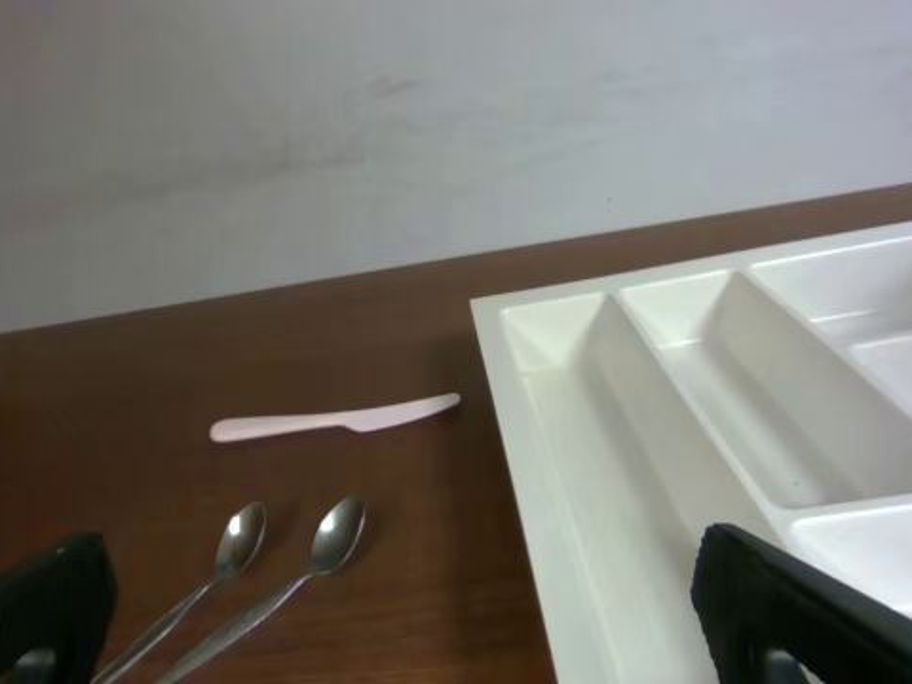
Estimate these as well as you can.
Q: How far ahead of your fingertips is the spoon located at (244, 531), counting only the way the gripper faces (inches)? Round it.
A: approximately 7 in
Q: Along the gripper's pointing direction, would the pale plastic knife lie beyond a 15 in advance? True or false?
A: false
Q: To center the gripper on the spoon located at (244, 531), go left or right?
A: left
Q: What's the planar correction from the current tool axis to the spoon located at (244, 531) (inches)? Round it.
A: left by 4 in, down by 7 in
